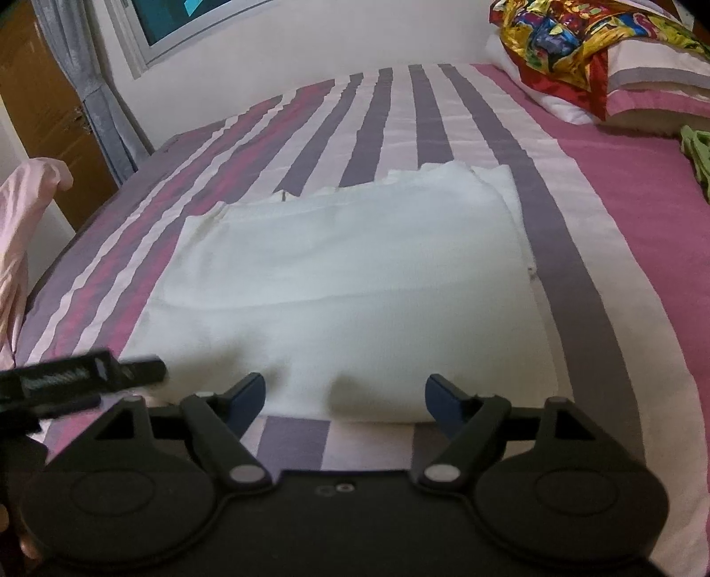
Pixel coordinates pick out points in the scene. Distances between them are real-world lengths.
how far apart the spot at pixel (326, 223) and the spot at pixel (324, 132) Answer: Approx. 0.351 m.
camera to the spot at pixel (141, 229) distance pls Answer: Approx. 0.543 m.
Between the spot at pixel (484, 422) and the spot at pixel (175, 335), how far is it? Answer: Approx. 0.302 m.
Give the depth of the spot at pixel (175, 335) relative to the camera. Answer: Approx. 0.296 m.
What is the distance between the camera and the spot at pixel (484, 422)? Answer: Approx. 0.076 m.
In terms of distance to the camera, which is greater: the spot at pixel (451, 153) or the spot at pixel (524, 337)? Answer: The spot at pixel (451, 153).
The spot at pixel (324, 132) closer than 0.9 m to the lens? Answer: Yes.
